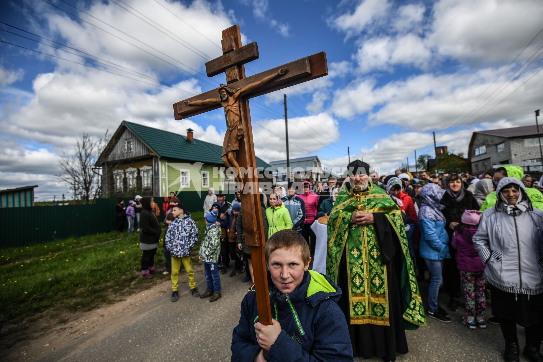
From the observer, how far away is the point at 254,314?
1.62m

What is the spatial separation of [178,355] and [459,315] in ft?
13.0

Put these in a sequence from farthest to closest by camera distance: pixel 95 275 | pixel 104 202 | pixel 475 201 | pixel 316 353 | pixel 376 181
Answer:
pixel 104 202 > pixel 376 181 > pixel 95 275 > pixel 475 201 > pixel 316 353

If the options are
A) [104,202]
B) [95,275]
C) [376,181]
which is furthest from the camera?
[104,202]

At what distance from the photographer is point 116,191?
62.7 feet

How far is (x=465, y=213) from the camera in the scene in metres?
3.61

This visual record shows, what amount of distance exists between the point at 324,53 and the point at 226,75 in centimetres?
76

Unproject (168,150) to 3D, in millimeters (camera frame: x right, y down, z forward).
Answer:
(-8136, -2444, 19891)

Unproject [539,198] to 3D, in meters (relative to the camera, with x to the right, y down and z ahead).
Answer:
(3.36, 0.22, 3.16)

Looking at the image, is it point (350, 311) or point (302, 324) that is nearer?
point (302, 324)

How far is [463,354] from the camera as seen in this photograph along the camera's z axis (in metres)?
2.83

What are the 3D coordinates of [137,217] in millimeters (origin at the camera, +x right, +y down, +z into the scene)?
(-6598, 1815, 12391)

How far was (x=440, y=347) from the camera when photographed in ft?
9.78

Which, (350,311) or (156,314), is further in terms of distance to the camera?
(156,314)

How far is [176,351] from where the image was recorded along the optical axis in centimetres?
323

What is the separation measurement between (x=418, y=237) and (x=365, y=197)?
7.98 ft

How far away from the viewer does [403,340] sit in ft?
9.39

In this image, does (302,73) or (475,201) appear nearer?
(302,73)

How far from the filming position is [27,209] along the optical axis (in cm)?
1044

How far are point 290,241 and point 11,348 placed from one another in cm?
467

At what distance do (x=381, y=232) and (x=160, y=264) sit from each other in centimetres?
625

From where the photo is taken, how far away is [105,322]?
416cm

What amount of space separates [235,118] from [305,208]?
480 centimetres
